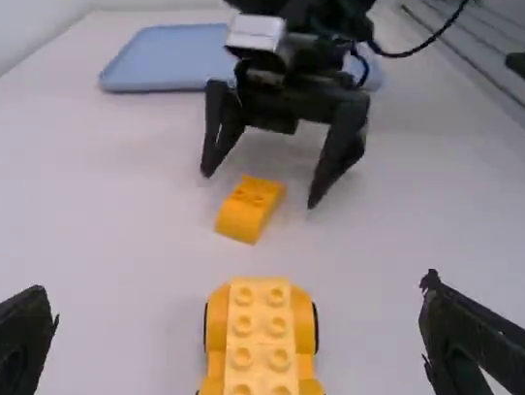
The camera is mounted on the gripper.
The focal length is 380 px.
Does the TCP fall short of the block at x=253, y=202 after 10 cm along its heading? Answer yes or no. Yes.
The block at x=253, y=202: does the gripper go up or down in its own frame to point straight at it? Down.
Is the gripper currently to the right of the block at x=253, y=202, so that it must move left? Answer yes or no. No.
